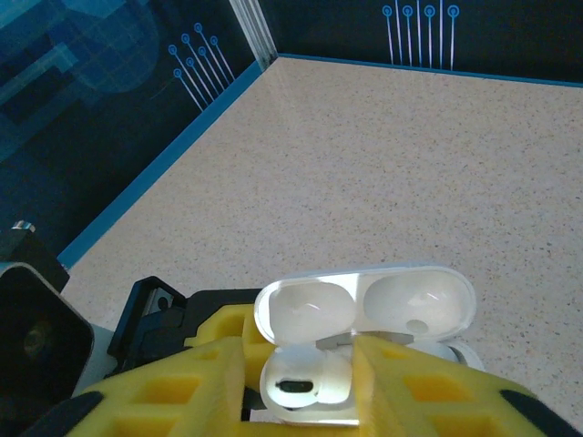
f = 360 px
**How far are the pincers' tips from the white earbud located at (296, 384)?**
Approx. 0.8 centimetres

